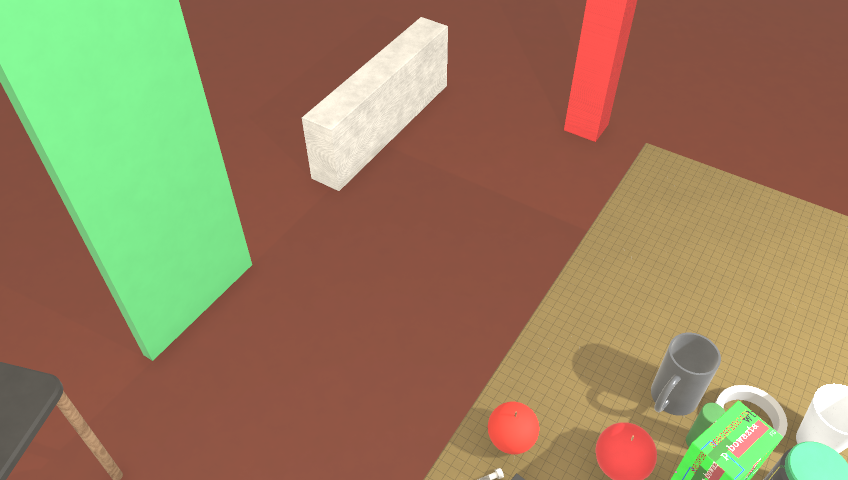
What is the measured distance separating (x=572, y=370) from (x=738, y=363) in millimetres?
256

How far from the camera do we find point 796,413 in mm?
1058

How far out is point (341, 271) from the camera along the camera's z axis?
2.418 m

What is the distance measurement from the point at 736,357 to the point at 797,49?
2673 millimetres

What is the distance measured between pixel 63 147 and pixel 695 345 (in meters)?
1.359

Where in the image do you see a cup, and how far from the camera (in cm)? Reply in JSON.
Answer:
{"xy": [832, 413], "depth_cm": 101.3}

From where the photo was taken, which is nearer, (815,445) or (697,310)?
(815,445)

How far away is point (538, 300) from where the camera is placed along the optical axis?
2.334 metres

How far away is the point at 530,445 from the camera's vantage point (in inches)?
38.81

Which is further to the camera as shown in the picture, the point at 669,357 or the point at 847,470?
the point at 669,357

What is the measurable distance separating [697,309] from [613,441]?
336mm

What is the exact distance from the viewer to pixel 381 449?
1.994m

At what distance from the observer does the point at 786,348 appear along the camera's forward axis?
3.716 ft

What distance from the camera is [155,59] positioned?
1.729 m

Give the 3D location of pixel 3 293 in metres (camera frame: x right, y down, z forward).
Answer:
(-1.364, 0.174, 2.363)

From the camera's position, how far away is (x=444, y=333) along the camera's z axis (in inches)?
88.59

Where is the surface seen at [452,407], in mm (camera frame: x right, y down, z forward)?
(81, 478, 2079)

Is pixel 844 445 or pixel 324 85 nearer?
pixel 844 445
